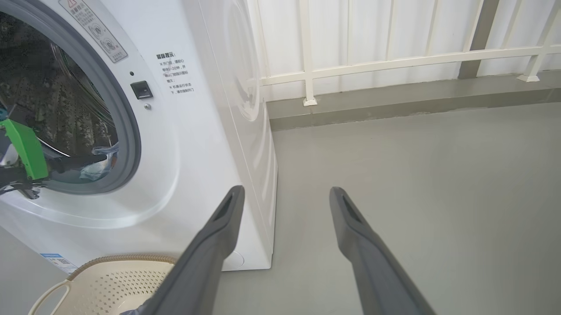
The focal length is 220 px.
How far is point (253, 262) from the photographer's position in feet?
1.575

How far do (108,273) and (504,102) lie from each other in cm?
160.6

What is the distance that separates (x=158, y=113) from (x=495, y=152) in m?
1.029

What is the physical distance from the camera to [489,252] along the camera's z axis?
46.8 centimetres

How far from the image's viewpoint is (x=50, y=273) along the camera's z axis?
1.955ft

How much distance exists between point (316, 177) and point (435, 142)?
1.645 ft

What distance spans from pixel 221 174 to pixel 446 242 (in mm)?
551

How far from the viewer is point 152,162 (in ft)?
1.132

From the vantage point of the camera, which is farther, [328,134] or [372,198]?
[328,134]

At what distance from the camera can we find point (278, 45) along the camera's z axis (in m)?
0.974

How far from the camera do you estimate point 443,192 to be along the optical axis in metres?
0.632

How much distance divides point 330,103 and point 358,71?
19.9cm

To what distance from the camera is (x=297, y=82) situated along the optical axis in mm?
1096

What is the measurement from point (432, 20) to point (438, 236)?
86.8cm

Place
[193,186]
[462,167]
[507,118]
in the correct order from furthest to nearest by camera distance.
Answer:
1. [507,118]
2. [462,167]
3. [193,186]

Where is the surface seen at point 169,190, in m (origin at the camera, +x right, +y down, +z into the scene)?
(-0.188, 0.057, 0.363)

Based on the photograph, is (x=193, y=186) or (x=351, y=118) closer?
(x=193, y=186)

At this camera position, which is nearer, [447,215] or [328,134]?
[447,215]

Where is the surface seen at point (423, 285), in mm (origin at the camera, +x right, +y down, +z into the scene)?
(299, 269, 440)

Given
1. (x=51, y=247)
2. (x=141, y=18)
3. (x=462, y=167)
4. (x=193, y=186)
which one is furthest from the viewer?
(x=462, y=167)

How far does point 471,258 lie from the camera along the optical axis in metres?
0.466

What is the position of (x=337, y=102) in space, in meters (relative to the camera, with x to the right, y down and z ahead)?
(0.293, -0.277, 1.104)

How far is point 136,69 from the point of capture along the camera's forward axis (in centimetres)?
26.0
